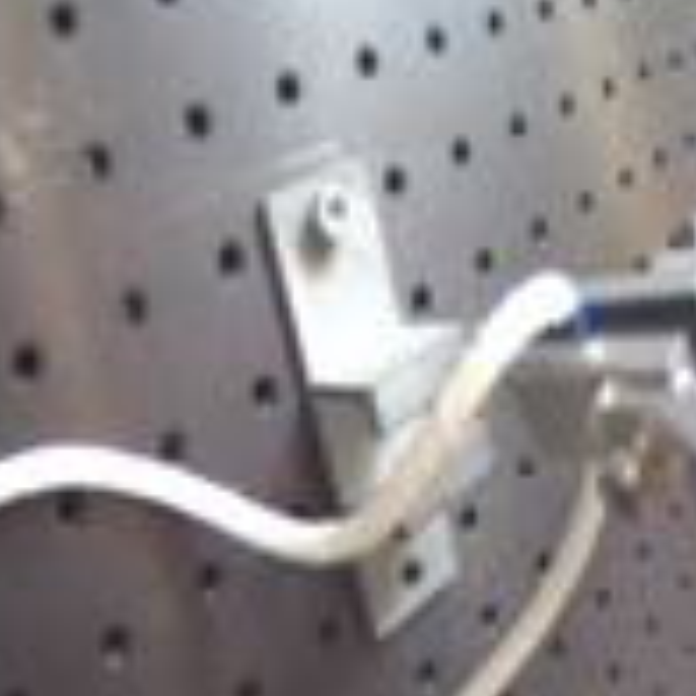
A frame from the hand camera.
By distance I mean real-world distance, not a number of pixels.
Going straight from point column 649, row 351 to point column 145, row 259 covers 10.3 cm.
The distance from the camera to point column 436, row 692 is 20.0 cm.
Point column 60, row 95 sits 14.5 cm from the camera.
